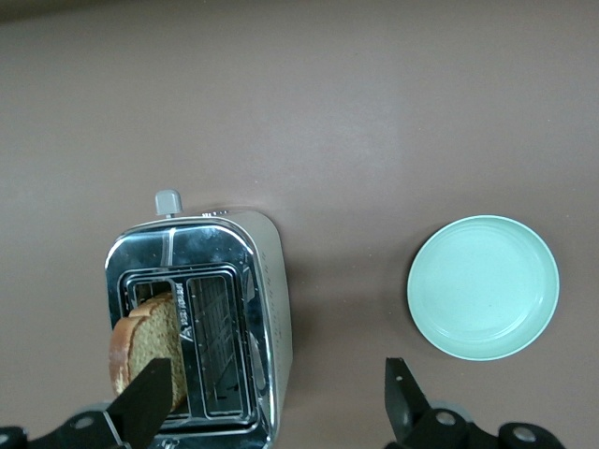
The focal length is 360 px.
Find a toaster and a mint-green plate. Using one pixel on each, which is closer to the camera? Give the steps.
Toaster: pixel (219, 264), depth ≈ 33.0 cm
Mint-green plate: pixel (483, 281), depth ≈ 49.7 cm
Compare the depths: 33.0 < 49.7
Closer to the camera: toaster
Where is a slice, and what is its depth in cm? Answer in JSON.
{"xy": [144, 336], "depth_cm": 31.9}
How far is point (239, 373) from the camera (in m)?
0.345
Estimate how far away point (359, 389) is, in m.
0.527
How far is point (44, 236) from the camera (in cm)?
53.0
